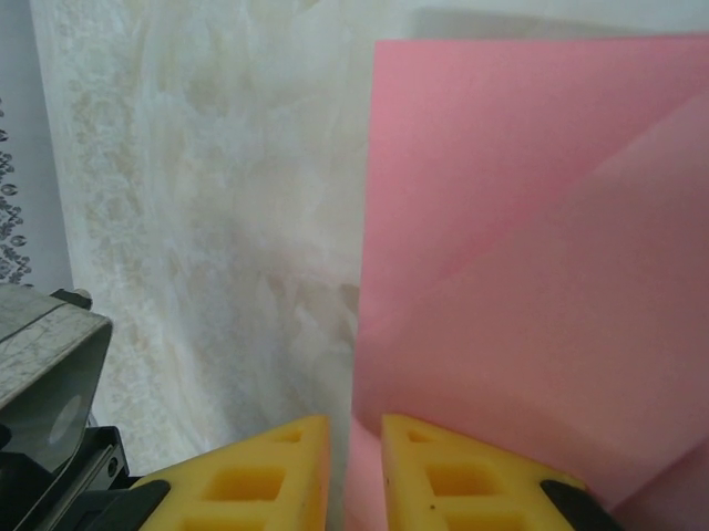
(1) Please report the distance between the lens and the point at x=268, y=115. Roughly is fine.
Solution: 12 cm
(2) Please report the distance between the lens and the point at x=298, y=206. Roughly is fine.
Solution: 11 cm
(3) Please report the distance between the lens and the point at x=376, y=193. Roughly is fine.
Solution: 9 cm
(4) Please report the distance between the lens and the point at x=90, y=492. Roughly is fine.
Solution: 12 cm
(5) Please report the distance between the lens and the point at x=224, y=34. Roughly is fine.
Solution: 13 cm
